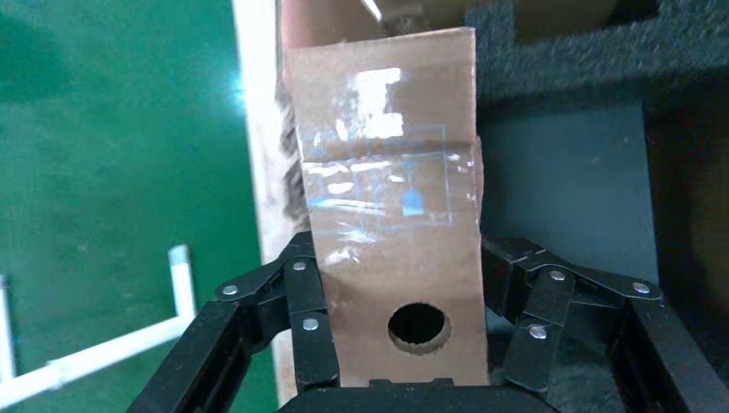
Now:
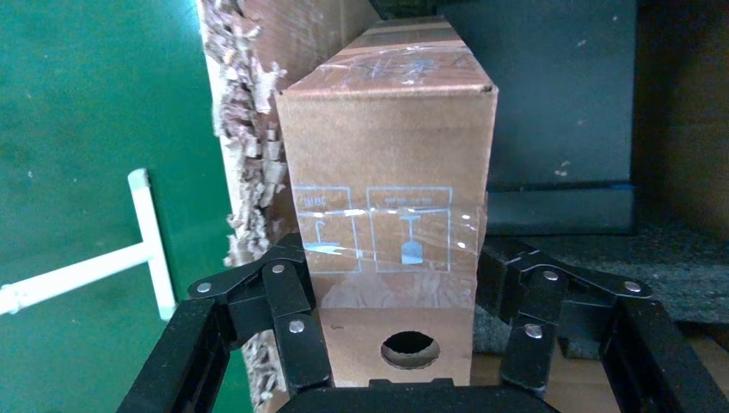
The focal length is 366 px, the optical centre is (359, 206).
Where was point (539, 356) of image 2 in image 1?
on the gripper
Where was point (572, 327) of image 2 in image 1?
on the gripper
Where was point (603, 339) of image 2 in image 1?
on the gripper
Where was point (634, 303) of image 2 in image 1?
on the gripper
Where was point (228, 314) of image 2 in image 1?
on the gripper
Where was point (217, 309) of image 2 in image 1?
on the gripper
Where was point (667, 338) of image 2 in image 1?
on the gripper
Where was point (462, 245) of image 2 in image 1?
moved
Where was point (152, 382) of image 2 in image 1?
on the gripper
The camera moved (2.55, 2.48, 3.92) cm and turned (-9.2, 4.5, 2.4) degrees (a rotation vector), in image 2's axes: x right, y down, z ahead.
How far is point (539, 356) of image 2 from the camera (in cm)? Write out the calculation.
Match in image 1: it moves with the camera, so can't triangulate
Depth by eye ≈ 8.2 cm
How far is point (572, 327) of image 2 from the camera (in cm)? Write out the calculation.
Match in image 1: it moves with the camera, so can't triangulate
Depth by eye ≈ 11.3 cm
